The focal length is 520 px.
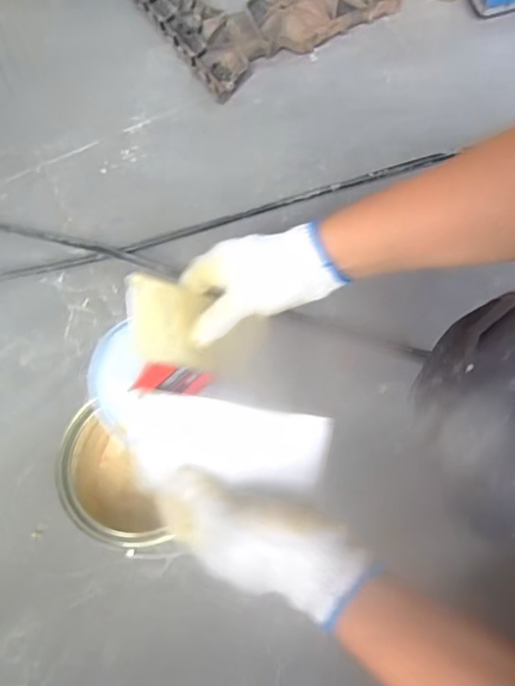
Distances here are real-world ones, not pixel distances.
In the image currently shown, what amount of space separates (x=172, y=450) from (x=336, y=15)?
829 mm

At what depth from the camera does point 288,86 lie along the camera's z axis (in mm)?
861

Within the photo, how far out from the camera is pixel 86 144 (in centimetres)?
85.0

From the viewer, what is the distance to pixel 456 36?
34.96 inches

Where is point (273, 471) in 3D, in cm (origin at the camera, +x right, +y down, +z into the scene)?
(1.2, 9.6, 37.5)

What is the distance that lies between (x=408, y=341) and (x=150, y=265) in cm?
36.7

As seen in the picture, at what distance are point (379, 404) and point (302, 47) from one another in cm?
60.4

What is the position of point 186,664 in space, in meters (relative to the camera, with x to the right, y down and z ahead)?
(-0.078, 0.360, 0.561)

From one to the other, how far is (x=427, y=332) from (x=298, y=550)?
0.414m

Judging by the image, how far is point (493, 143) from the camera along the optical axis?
358 mm

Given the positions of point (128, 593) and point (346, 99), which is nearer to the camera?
point (128, 593)

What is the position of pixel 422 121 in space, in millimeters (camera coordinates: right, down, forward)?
(265, -349, 837)

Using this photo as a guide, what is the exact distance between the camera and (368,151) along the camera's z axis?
2.668 ft

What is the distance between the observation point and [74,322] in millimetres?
732

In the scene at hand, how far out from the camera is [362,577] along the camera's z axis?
12.39 inches

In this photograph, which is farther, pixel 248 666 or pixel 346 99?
pixel 346 99

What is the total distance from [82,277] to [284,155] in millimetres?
356

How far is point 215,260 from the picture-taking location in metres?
0.459

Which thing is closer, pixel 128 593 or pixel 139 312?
pixel 139 312

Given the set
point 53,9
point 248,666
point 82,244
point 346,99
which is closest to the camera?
point 248,666

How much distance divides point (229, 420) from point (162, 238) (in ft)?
1.483

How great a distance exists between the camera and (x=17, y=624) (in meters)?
0.592

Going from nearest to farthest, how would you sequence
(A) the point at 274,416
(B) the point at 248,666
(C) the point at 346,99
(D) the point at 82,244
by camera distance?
(A) the point at 274,416 → (B) the point at 248,666 → (D) the point at 82,244 → (C) the point at 346,99
